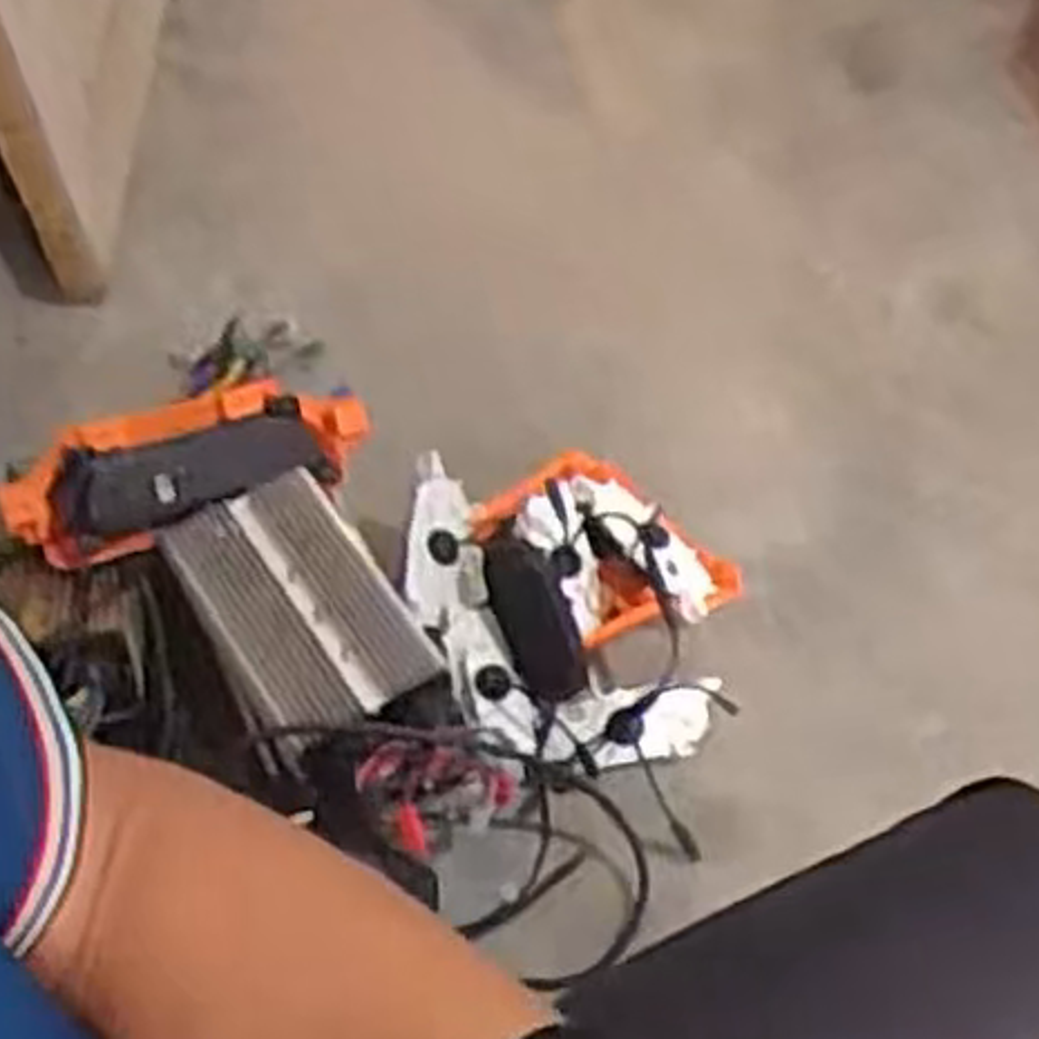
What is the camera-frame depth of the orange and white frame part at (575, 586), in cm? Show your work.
Edges: (401, 591), (719, 591)
Physical size across the line of sight ≈ 25.4 cm
Size in pixels = 719 − 401 = 318 px
Focal length ≈ 1490 px
Depth = focal length × physical size ÷ size in pixels = 1490 × 25.4 ÷ 318 = 119.0 cm
